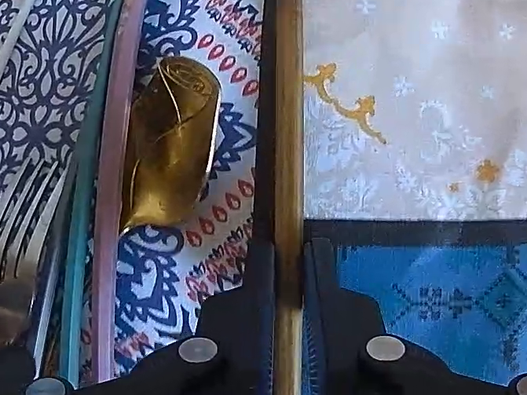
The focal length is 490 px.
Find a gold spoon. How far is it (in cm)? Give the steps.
Pixel: (167, 151)
Endpoints: (158, 228), (182, 57)
Apparent size = √((182 − 158)² + (228 − 57)²) = 173 px
Actual size ≈ 4.8 cm
Depth = focal length × actual size ÷ apparent size = 490 × 4.8 ÷ 173 = 13.6 cm
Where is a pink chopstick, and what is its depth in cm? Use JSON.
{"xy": [116, 167], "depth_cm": 13.0}
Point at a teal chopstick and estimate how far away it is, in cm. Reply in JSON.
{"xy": [78, 245], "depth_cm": 12.5}
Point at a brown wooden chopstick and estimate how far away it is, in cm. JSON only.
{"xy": [287, 120], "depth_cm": 12.9}
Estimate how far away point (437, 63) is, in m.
0.137
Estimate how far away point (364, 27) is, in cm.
14.1
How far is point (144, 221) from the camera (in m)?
0.130
